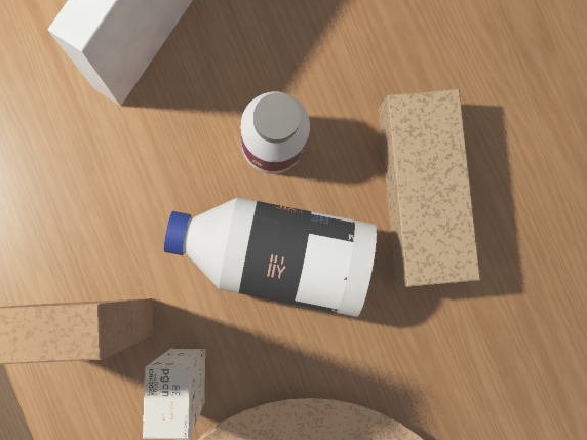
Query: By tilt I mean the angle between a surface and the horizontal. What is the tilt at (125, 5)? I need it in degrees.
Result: 90
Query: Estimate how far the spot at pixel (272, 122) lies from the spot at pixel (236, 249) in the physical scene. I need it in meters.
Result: 0.089
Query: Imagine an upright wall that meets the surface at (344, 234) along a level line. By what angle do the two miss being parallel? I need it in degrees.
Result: 53
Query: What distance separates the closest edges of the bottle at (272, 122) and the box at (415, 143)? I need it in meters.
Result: 0.059
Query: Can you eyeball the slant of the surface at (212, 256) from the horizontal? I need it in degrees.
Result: 44
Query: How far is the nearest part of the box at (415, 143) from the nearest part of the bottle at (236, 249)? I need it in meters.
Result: 0.017
